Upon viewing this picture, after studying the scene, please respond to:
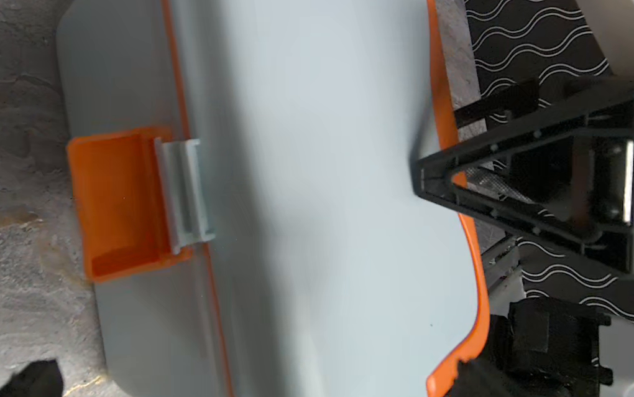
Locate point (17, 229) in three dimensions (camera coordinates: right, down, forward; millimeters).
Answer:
(-152, 15, 195)

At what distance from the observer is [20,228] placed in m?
0.196

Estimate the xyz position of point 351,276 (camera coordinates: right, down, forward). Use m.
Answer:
(0.011, 0.025, 0.155)

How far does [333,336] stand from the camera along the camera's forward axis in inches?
5.81

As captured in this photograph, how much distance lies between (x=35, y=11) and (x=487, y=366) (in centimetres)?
25.2

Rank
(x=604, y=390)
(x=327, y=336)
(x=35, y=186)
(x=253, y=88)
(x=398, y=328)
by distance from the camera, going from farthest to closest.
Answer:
1. (x=604, y=390)
2. (x=35, y=186)
3. (x=398, y=328)
4. (x=327, y=336)
5. (x=253, y=88)

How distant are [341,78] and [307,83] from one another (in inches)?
0.76

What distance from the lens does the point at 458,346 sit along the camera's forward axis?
0.696 ft

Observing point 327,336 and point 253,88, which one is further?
point 327,336

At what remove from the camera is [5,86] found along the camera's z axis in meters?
0.191

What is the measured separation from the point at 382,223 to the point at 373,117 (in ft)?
0.130

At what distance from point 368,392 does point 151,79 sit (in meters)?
0.131

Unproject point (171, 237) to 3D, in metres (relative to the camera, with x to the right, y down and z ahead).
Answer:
(-0.049, 0.011, 0.134)

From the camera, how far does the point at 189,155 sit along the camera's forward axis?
0.420ft

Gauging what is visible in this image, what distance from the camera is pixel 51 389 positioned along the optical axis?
91 mm

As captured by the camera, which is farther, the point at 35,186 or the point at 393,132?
the point at 35,186

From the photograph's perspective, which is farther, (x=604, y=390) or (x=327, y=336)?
(x=604, y=390)

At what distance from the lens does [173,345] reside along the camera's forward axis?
6.61 inches

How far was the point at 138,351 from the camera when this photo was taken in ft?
0.637

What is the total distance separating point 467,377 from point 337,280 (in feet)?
0.171

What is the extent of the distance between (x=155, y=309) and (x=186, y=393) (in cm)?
3.3

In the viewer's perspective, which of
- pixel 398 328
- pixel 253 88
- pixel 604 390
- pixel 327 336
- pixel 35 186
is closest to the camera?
pixel 253 88

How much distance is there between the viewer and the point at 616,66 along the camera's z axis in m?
0.215
